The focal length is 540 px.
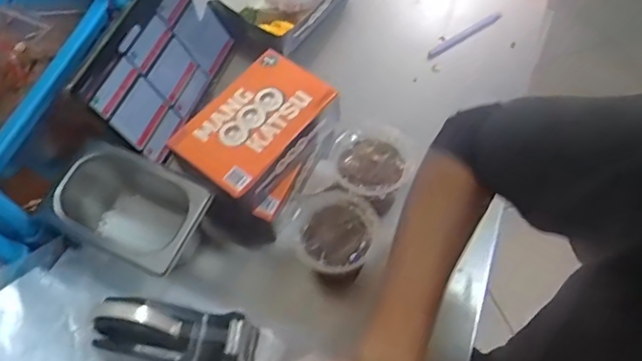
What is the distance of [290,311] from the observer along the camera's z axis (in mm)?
676

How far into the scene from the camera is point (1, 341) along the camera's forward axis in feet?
1.871

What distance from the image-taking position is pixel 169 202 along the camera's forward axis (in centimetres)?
67.6

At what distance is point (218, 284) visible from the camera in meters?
0.670

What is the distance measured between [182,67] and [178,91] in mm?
32

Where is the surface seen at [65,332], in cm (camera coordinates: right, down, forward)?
(-27.1, 16.2, 57.7)

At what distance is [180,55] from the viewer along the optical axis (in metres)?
0.727

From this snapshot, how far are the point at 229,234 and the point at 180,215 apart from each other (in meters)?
0.066

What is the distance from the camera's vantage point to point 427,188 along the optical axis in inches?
15.82

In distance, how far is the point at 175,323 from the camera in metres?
0.533

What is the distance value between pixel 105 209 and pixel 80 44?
8.00 inches

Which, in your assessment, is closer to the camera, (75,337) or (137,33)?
(75,337)

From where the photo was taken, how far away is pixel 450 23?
2.811ft

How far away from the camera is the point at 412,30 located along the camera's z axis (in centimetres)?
83.7

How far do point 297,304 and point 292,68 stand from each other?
29.0cm

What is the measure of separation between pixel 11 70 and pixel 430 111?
0.540 m

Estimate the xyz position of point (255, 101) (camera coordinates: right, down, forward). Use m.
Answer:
(-0.075, -0.089, 0.616)

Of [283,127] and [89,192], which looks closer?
[283,127]

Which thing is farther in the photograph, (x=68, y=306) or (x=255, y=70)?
(x=255, y=70)

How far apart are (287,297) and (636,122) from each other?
0.464 metres

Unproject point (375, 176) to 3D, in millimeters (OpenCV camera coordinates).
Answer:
(61, -4, 607)
